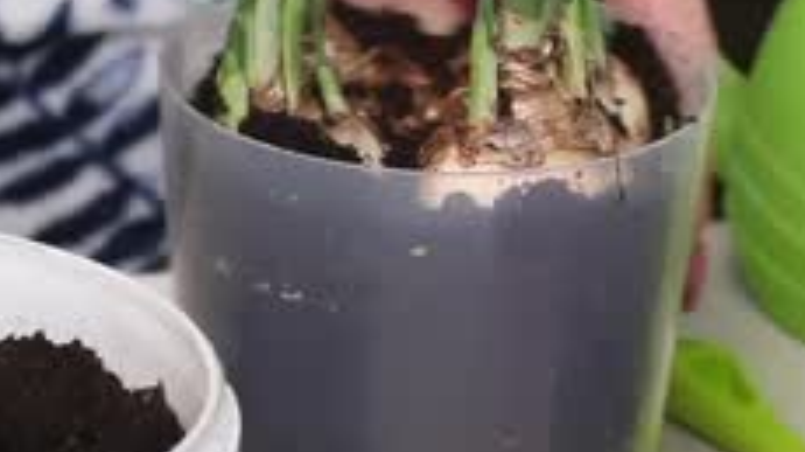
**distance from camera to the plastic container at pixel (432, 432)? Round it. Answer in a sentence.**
The distance between the lens and the plastic container at pixel (432, 432) is 106 centimeters.

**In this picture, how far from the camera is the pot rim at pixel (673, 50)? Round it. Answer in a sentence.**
The image puts the pot rim at pixel (673, 50) at a depth of 112 centimeters.

